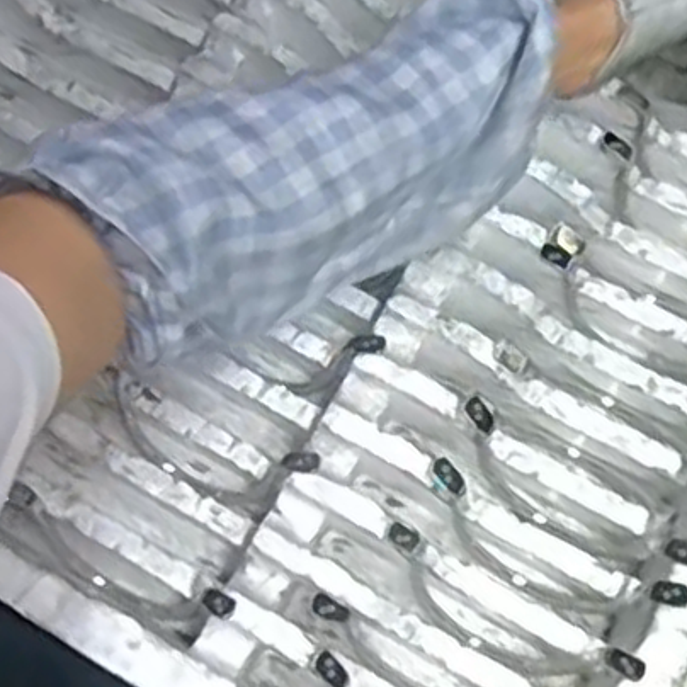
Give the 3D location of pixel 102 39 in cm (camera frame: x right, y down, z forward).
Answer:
(-14.8, -18.7, 65.3)

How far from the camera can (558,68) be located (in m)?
0.512

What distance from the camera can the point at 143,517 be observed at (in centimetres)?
59.2

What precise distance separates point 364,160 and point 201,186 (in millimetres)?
77

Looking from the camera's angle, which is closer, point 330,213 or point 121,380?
point 330,213

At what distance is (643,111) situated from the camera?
606 mm

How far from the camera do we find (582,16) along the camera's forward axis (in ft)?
1.659

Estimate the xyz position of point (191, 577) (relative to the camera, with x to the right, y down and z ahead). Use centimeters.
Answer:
(-7.7, 11.8, 55.1)

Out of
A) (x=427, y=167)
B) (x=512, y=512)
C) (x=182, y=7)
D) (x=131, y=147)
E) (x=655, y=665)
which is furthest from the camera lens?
(x=182, y=7)

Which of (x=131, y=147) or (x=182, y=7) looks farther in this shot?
(x=182, y=7)

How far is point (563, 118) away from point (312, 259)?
0.229 m

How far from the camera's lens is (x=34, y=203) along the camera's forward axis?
0.390 m

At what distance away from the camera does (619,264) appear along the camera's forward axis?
0.601 m

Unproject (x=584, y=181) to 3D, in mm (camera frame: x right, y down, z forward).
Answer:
(132, -90, 600)

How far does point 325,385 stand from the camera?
1.899ft

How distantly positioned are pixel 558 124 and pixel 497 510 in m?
0.212

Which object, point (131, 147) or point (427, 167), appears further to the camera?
point (427, 167)

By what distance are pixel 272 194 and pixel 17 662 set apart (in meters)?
0.975

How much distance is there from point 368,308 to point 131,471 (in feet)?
0.503

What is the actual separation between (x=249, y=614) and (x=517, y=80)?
10.79 inches

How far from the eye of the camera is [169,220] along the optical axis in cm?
39.0

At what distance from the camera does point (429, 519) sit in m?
0.586

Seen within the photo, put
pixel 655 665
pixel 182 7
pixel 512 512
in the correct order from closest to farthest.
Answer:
pixel 655 665 → pixel 512 512 → pixel 182 7
